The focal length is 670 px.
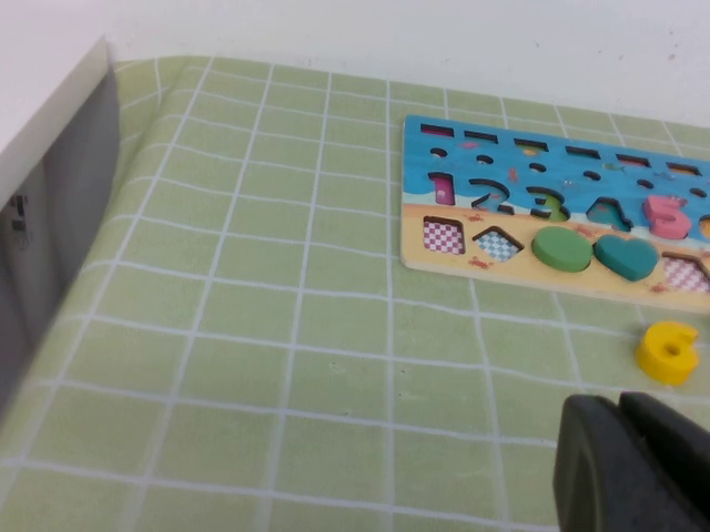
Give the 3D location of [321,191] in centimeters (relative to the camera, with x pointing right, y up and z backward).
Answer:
(-2.3, 5.1, -42.1)

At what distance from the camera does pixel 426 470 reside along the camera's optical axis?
0.28 m

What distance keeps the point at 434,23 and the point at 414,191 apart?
190 millimetres

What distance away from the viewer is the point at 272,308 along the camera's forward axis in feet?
1.09

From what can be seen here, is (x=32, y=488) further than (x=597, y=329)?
No

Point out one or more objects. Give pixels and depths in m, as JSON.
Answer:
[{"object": "board", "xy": [521, 254], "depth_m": 0.396}]

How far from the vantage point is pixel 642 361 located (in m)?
0.35

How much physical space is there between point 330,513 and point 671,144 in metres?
0.44

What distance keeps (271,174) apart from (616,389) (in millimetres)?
237

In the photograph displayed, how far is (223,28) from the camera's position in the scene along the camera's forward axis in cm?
55.2

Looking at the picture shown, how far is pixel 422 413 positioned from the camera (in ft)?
0.98

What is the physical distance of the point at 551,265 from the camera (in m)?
0.39

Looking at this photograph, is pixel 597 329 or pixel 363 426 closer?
pixel 363 426

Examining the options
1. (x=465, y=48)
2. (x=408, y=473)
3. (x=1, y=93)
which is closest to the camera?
(x=408, y=473)

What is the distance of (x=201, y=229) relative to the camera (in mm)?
373

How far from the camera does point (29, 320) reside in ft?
2.17

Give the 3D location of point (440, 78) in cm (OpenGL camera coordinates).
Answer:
(7.0, 16.5, -57.3)

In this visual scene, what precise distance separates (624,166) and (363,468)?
1.101 feet
